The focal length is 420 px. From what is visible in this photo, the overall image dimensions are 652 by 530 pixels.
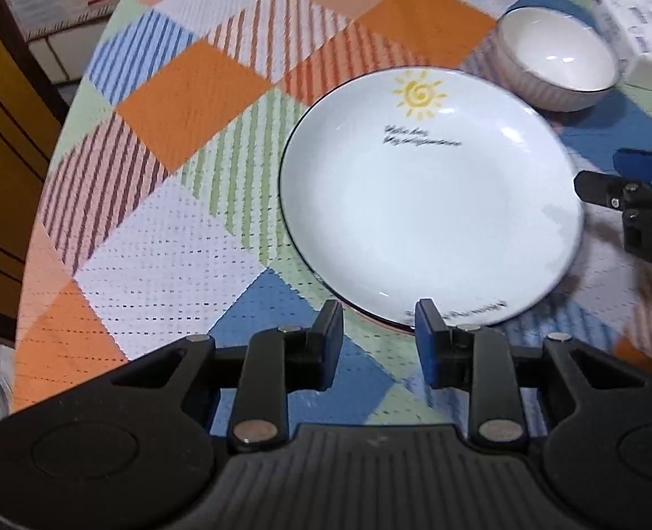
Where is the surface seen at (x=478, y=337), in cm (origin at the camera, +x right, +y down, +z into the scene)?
(3.7, 1.8, 9.7)

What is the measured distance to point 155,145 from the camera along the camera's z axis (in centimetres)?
35.2

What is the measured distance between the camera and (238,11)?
1.377 ft

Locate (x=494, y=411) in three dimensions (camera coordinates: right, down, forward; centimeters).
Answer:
(2.9, 2.6, 6.7)

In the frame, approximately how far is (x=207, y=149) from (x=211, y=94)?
0.067m

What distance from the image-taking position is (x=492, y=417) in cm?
6.5

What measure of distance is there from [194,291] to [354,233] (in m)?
0.124

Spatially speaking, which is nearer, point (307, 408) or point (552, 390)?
point (552, 390)

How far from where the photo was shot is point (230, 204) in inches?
12.73

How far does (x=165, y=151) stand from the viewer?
1.143ft

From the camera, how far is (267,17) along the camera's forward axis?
410 millimetres

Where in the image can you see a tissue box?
[646, 34]

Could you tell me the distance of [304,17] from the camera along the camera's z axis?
1.329ft

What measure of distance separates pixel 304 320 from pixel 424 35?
31.5 centimetres

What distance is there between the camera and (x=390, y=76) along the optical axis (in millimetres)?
298

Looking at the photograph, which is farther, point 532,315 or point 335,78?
point 335,78

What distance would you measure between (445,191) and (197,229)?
19.0 cm
